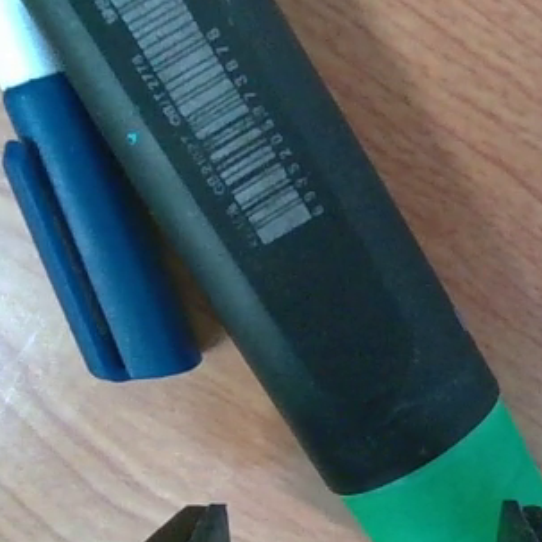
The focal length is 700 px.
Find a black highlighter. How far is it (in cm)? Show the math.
Pixel: (451, 535)
Endpoints: (222, 321), (399, 215)
Span in the image = √((399 - 222)² + (321 - 215)²) = 206 px
True span ≈ 2.6 cm
Distance = focal length × true span / span in the image = 700 × 2.6 / 206 = 8.8 cm
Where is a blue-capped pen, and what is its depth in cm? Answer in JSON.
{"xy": [76, 231], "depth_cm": 8.7}
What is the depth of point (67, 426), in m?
0.107
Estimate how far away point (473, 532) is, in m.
0.097
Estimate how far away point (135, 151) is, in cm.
8.0
